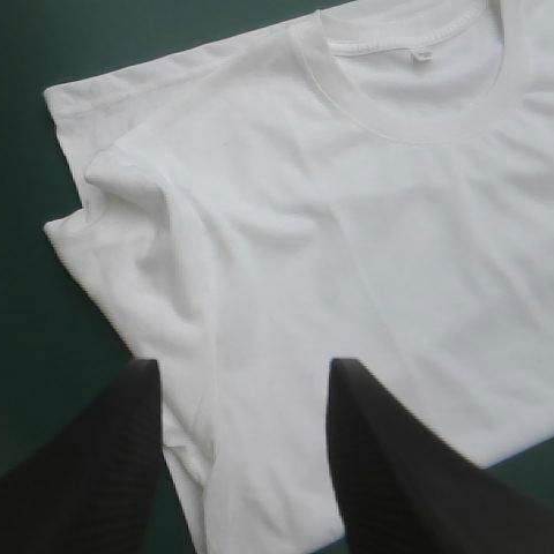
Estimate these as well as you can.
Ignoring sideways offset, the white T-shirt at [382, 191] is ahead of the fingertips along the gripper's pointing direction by 274 mm.
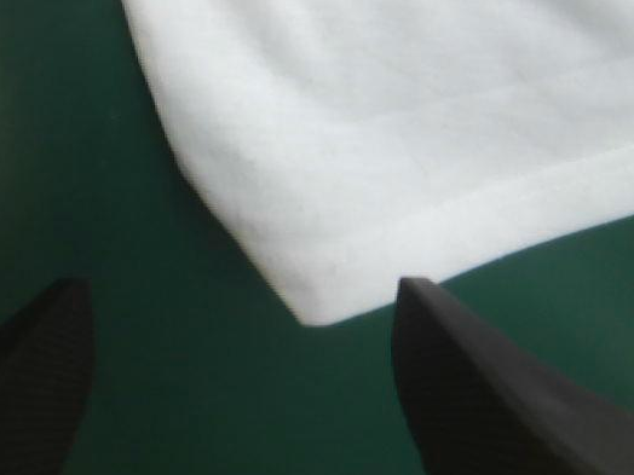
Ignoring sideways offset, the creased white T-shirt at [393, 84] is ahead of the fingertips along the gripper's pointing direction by 54 mm.
